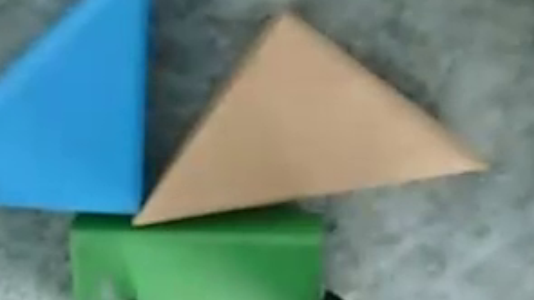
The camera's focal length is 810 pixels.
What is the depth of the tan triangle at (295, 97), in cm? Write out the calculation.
True span ≈ 2.2 cm
Edge pixels: (282, 15), (311, 197)
Apparent span = √((311 - 282)² + (197 - 15)²) = 184 px
Distance from the camera = focal length × true span / apparent span = 810 × 2.2 / 184 = 9.7 cm
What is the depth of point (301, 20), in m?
0.10
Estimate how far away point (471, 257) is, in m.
0.12
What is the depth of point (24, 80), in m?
0.09
